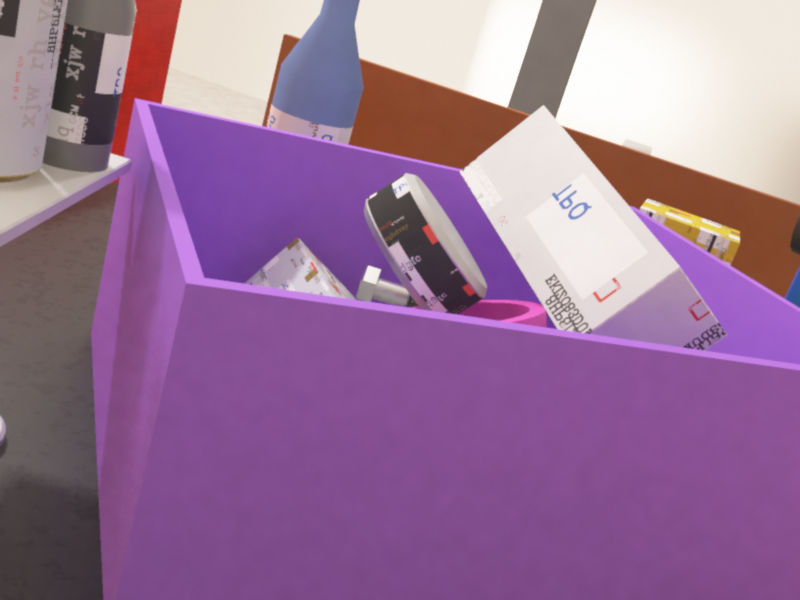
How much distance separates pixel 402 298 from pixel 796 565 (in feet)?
0.976

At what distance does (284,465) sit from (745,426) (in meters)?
0.234

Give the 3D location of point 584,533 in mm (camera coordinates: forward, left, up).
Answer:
(448, -91, -115)

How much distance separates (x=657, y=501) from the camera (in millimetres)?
455

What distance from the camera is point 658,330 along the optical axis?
49.8 cm

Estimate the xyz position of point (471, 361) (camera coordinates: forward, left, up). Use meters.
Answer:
(0.382, -0.030, -0.026)

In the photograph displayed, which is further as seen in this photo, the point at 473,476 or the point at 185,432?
the point at 473,476

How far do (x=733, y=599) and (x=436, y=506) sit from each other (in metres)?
0.211

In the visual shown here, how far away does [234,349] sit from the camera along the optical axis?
345 millimetres

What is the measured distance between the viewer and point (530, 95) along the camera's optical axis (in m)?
2.484

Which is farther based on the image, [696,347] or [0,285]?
[0,285]

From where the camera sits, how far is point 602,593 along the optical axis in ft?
1.544

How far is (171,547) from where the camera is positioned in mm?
373

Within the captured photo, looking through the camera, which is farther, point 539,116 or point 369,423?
point 539,116

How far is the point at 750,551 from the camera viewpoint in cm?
49.5

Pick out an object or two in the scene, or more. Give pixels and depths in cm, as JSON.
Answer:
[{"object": "box", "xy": [584, 242], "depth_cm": 52.0}]

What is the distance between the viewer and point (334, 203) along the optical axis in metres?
0.650

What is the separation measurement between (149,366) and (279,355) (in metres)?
0.064
